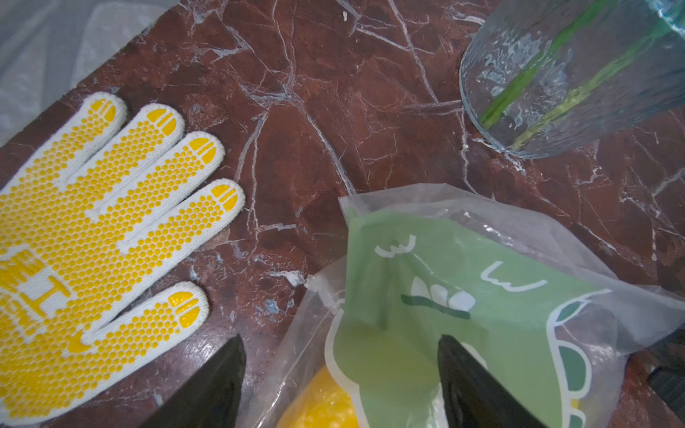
(1) Which way is the yellow-dotted glove at column 93, row 241, left or right of the gripper jaws?
[A] right
[B] left
Solution: [B]
(2) Where does the yellow-dotted glove at column 93, row 241 lie vertically with respect to the gripper's line of approach, according to the wrist camera?
Solution: Up by 0.5 cm.
(3) Along the gripper's forward direction, how far do the fingertips have left to the yellow-dotted glove at column 93, row 241?
[A] 6.5 cm
[B] 13.7 cm
Solution: [A]
